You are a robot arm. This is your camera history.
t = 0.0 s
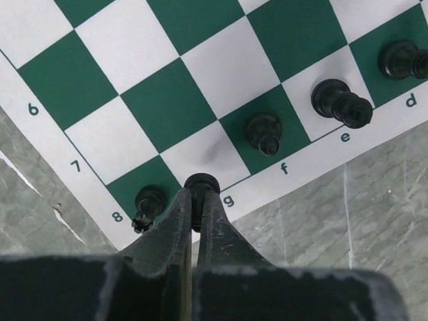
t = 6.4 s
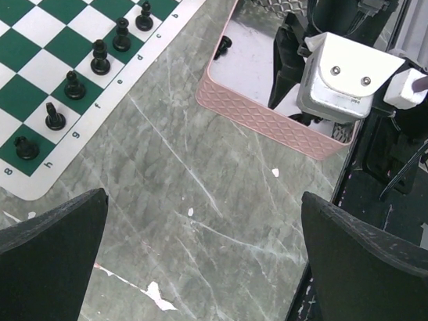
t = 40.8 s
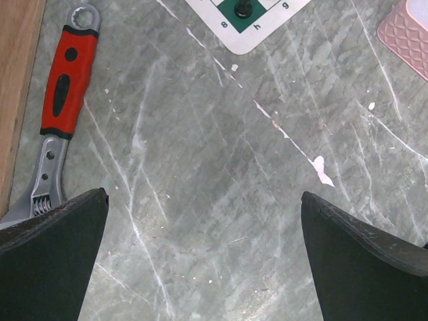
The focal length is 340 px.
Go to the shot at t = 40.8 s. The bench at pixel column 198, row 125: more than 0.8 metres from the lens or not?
No.
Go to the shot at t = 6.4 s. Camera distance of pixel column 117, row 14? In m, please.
0.377
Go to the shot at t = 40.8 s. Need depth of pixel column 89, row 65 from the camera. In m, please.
0.326
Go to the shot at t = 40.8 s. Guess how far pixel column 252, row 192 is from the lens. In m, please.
0.328
